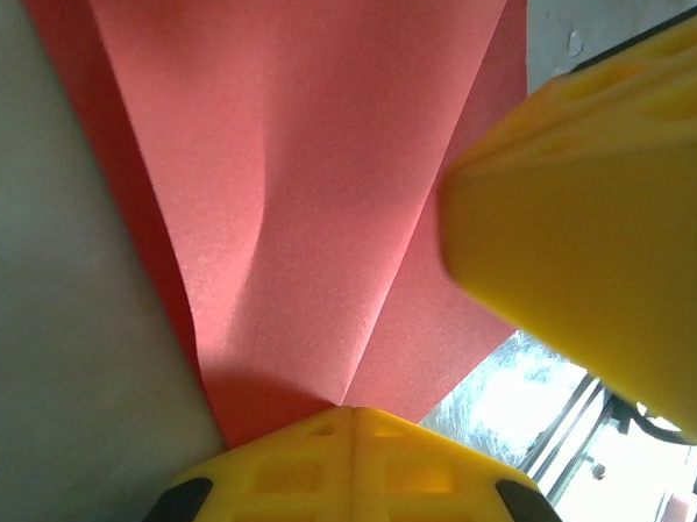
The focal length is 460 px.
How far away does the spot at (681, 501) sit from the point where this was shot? About 22 inches.
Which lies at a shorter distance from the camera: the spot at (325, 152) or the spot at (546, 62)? The spot at (325, 152).
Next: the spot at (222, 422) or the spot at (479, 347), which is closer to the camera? The spot at (222, 422).
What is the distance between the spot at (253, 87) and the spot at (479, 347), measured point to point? About 4 inches.
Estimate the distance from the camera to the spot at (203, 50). About 2 inches.
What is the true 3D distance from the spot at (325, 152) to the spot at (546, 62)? About 3 inches.
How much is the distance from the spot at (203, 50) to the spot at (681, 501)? About 29 inches.
